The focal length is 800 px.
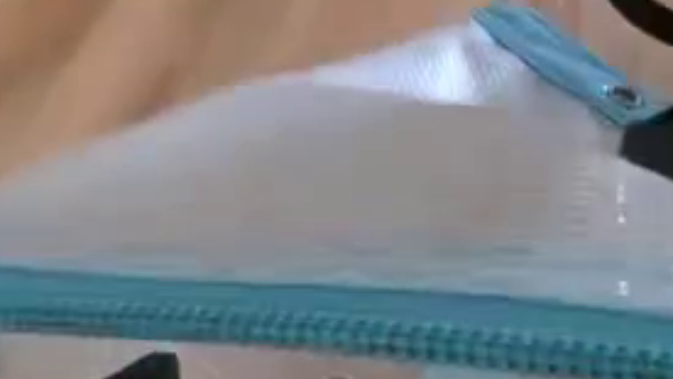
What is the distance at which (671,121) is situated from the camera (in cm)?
16.9

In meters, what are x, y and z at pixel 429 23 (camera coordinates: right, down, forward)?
(0.030, -0.053, 0.262)

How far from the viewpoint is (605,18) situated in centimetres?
28.0

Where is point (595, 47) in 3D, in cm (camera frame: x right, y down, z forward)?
(8.7, -4.7, 26.6)

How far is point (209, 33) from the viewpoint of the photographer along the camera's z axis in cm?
24.1

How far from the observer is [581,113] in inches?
8.22

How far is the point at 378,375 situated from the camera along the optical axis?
175 mm

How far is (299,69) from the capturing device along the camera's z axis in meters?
0.24

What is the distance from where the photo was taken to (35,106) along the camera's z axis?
21.1 cm

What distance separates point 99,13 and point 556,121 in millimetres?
135

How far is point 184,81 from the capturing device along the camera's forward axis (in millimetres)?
226

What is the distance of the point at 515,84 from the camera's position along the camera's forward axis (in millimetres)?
221

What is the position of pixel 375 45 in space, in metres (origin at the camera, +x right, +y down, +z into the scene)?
(0.012, -0.044, 0.250)
